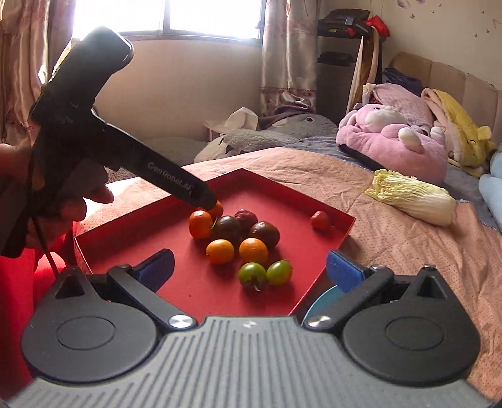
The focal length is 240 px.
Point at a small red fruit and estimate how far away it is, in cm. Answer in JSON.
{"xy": [321, 221], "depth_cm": 35.5}
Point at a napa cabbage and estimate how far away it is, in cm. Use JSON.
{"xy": [411, 196], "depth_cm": 39.7}
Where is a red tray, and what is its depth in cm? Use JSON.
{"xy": [132, 229], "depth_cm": 30.5}
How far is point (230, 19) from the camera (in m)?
1.262
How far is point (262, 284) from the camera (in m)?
0.245
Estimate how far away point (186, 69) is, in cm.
120.0
